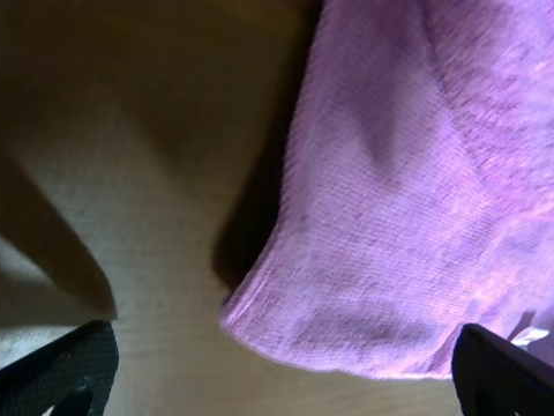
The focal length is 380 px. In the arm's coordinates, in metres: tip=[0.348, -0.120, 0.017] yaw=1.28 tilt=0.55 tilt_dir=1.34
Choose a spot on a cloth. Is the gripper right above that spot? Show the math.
Cloth: at (466, 166)
Spot straight below the gripper: (236, 290)
Offset right in the picture ≈ 0.101 m
Offset up in the picture ≈ 0.025 m
Picture right, in the arm's axes = (cos(yaw), sin(yaw)) = (cos(1.28), sin(1.28)) = (0.287, 0.958)
Picture up, in the arm's axes = (-sin(yaw), cos(yaw)) = (-0.958, 0.287)
Move = offset right × picture right + offset up × picture up = 0.101 × (0.287, 0.958) + 0.025 × (-0.958, 0.287) = (0.005, 0.104) m
Goal = tip + move = (0.348, -0.120) + (0.005, 0.104) = (0.353, -0.016) m
Distance to move = √(0.005² + 0.104²) = 0.104 m
Lined up (within 0.02 m)? 0.104 ≥ 0.02, so no
